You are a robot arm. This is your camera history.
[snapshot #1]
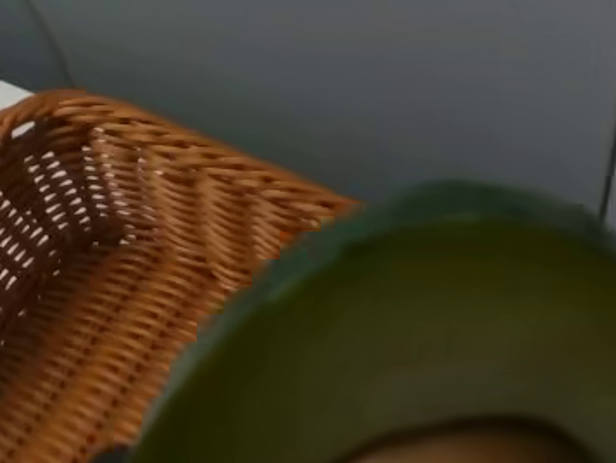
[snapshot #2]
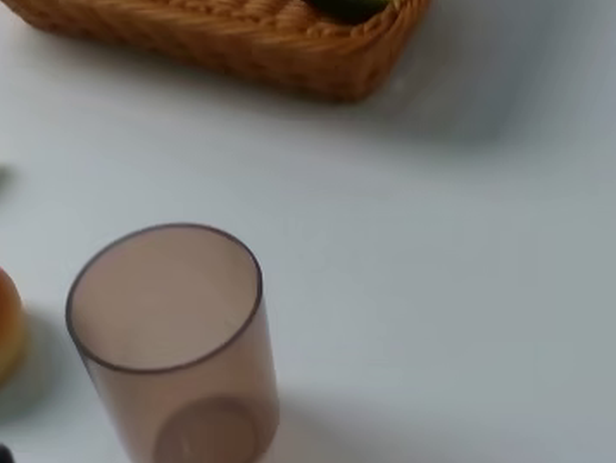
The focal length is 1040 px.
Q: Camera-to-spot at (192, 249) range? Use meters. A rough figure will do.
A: 0.40 m
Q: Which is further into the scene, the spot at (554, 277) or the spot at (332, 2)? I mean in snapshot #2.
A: the spot at (332, 2)
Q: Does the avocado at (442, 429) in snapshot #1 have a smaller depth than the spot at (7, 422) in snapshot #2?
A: yes
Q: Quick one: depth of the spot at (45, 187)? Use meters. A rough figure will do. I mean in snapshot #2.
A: 0.55 m
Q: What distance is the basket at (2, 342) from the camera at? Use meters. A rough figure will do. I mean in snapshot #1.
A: 0.43 m
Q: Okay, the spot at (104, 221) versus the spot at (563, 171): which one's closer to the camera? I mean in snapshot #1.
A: the spot at (104, 221)
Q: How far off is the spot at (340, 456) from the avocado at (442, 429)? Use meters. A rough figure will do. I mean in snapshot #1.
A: 0.01 m
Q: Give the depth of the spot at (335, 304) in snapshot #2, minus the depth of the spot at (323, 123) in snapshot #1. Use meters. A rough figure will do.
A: -0.18 m
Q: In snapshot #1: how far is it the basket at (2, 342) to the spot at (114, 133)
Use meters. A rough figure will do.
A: 0.10 m
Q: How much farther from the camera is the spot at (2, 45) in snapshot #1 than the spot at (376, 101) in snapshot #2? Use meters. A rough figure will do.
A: 0.26 m
